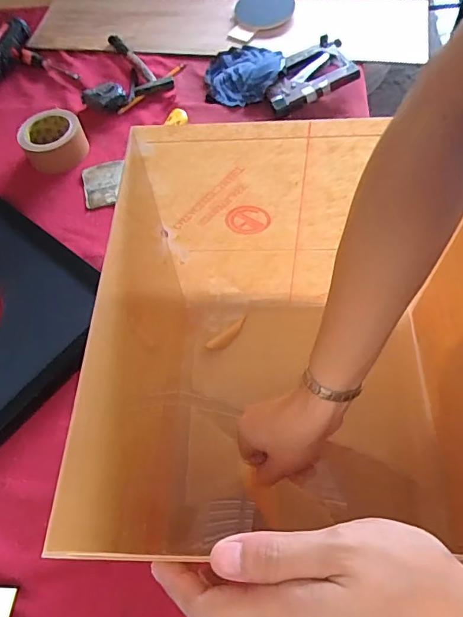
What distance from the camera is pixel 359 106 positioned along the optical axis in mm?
861

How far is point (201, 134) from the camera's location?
15.11 inches

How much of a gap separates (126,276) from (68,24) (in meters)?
0.798

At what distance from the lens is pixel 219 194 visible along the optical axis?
17.58 inches

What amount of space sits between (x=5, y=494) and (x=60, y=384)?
0.466ft

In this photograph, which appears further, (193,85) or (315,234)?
(193,85)

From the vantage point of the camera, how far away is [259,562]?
0.715 feet

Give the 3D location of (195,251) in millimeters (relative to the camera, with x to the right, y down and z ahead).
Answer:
(-40, -65, 530)

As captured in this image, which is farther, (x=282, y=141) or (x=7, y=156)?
(x=7, y=156)

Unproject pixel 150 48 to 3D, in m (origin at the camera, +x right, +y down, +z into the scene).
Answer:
(-0.165, -0.529, 0.955)

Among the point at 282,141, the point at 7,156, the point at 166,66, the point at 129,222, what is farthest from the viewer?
the point at 166,66

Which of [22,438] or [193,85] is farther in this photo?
[193,85]

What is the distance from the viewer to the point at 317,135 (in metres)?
0.382

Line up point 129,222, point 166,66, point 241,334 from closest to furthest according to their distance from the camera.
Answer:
1. point 129,222
2. point 241,334
3. point 166,66

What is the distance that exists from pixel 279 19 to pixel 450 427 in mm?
877

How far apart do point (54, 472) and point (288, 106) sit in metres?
0.685

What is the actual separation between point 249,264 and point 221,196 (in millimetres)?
122

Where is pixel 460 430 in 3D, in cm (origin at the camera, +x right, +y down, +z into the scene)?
(23.5, 12.5, 48.1)

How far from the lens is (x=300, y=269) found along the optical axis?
558 mm

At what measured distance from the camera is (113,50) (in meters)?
0.973

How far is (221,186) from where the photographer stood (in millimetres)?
437

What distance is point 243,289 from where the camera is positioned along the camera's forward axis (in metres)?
0.602

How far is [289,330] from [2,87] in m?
0.776
